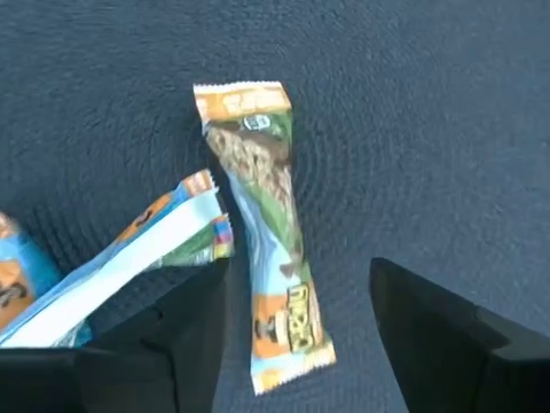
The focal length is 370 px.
[INFO] the blue-and-white bar located at (x=110, y=273) left/right from fingers: Left: 7.1 centimetres
[INFO] the blue-and-white bar located at (x=110, y=273) forward offset from the gripper tips along the gripper's pointing direction: 3.1 centimetres
